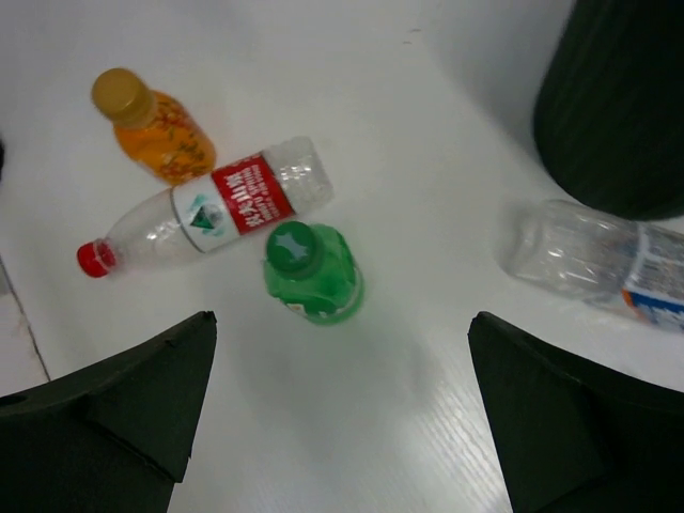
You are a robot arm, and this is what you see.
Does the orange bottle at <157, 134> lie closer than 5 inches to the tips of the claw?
no
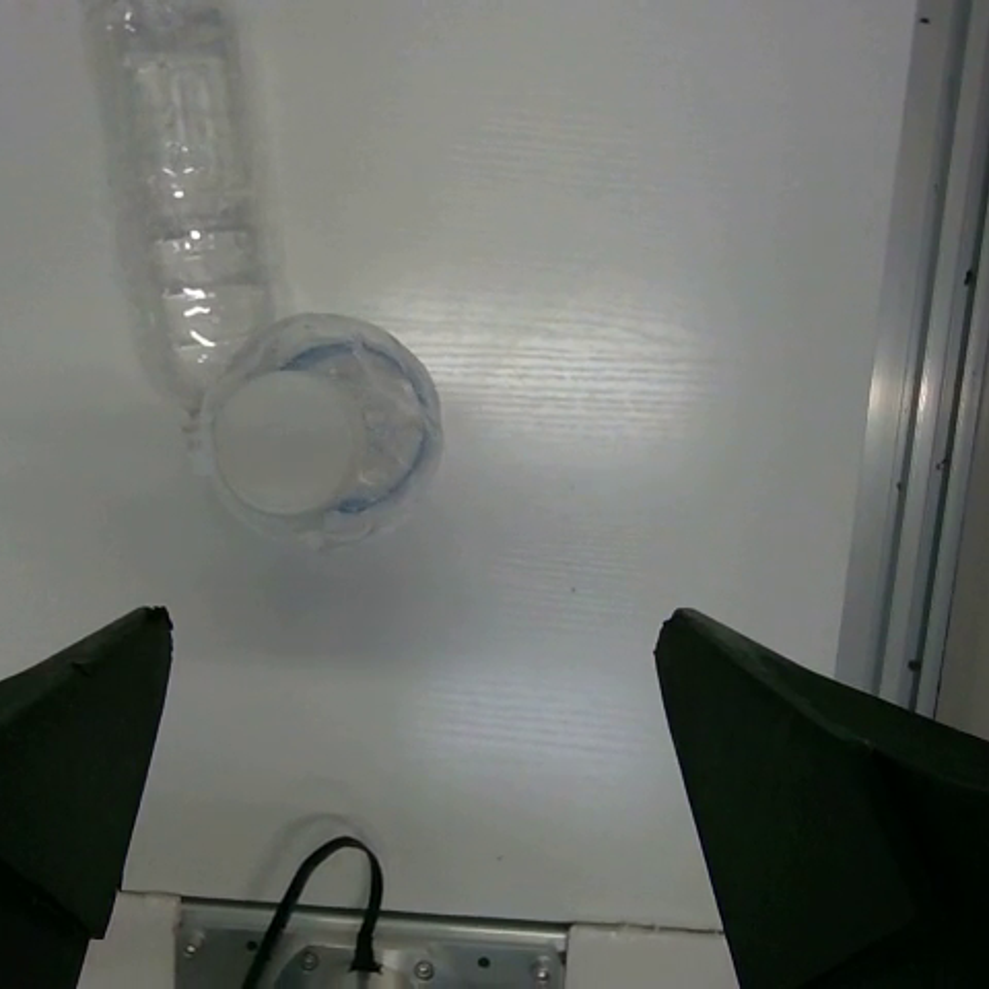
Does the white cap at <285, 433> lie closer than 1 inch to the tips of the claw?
no
